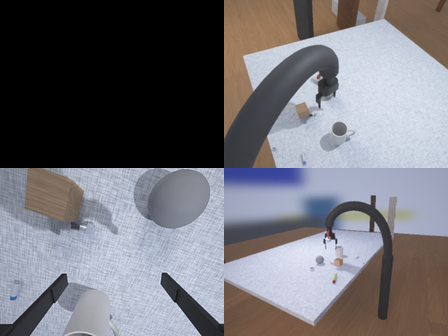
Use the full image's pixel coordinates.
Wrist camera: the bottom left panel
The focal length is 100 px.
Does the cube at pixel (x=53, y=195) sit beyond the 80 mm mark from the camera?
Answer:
yes
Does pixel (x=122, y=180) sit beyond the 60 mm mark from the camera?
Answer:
yes
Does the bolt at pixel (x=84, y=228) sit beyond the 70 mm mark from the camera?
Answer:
yes
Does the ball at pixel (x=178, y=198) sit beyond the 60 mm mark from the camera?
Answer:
yes
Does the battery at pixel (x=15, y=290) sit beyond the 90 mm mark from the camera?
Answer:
yes
